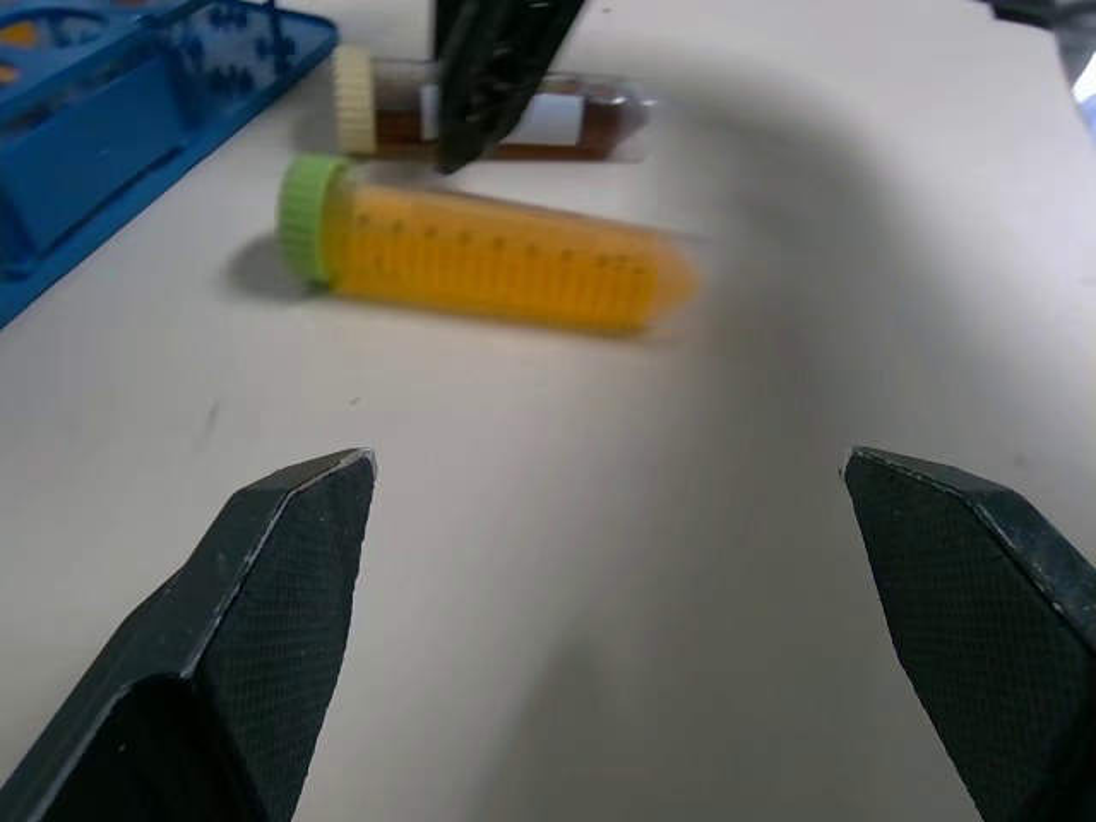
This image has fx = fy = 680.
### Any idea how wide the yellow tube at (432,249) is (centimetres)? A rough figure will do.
about 3 centimetres

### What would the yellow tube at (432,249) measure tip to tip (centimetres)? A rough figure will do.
about 11 centimetres

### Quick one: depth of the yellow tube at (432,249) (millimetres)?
about 180 millimetres

